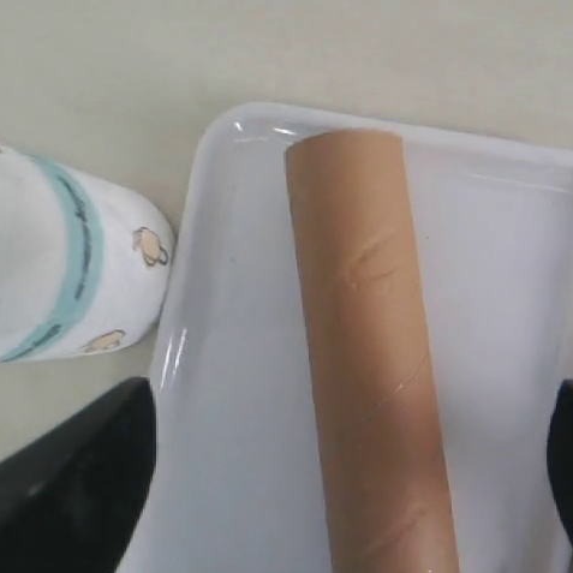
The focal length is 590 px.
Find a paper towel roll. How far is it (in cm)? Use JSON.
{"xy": [75, 249], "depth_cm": 22.0}
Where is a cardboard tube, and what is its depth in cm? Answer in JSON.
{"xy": [383, 471], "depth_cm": 21.0}
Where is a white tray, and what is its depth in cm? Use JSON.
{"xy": [525, 227], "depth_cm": 25.6}
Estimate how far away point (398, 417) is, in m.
0.212
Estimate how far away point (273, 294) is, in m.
0.281
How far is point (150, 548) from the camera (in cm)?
28.0
